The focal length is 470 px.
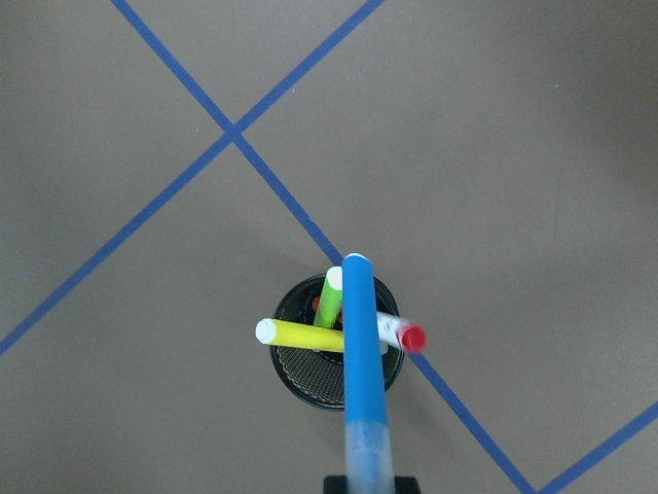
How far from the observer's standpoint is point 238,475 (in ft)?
1.38

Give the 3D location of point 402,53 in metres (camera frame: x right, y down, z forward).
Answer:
(0.061, -0.161, 0.398)

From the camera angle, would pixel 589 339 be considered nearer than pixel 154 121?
Yes

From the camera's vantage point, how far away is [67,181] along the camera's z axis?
0.44 metres

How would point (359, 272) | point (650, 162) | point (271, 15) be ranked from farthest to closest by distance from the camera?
point (271, 15)
point (650, 162)
point (359, 272)

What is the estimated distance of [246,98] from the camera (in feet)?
1.37

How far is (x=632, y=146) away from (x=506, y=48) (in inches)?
5.01

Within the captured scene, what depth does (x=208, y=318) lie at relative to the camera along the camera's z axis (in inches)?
16.64

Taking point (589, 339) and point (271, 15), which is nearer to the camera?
point (589, 339)

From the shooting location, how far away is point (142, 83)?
0.43 meters

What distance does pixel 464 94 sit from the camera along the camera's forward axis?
0.39 m

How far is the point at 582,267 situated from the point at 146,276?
0.37 metres

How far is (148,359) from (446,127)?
1.091 feet

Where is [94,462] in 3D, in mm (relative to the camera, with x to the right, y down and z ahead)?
(-218, 202, 438)

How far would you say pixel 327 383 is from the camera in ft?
1.14

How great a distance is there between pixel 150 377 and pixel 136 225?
0.453 feet

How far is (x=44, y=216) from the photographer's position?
1.455 ft

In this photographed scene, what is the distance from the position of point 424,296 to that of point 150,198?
10.15 inches

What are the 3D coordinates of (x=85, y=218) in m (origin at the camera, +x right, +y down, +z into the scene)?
(-0.225, -0.025, 0.438)

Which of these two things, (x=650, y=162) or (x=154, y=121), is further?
(x=154, y=121)

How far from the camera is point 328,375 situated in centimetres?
36.4

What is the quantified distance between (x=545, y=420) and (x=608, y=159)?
21.6 centimetres

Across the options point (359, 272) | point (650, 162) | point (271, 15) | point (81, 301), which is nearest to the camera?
point (359, 272)
